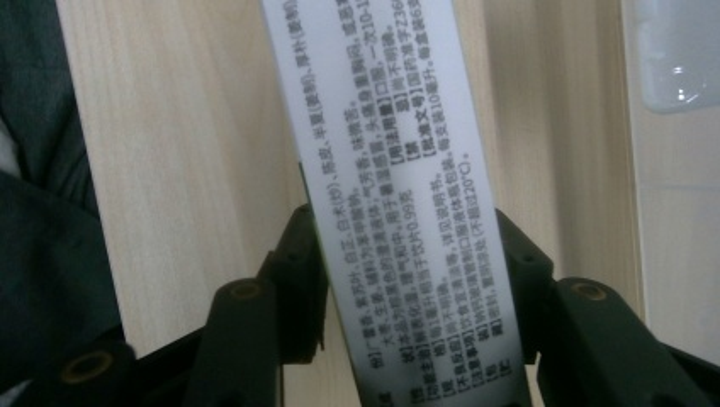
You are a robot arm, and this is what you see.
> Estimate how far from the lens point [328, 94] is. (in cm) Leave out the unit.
7.5
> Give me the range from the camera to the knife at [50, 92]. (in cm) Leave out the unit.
No knife in this image
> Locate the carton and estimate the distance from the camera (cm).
[382, 170], 7.8 centimeters
